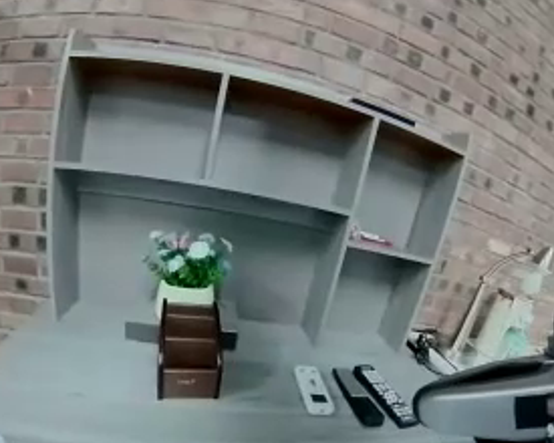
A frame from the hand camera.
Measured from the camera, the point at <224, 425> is 388 mm away.
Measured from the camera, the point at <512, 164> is 883 mm away.
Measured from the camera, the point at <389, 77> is 784 mm away.
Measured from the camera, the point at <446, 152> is 708 mm away.
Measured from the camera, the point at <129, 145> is 697 mm away.
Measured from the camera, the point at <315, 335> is 705 mm away.
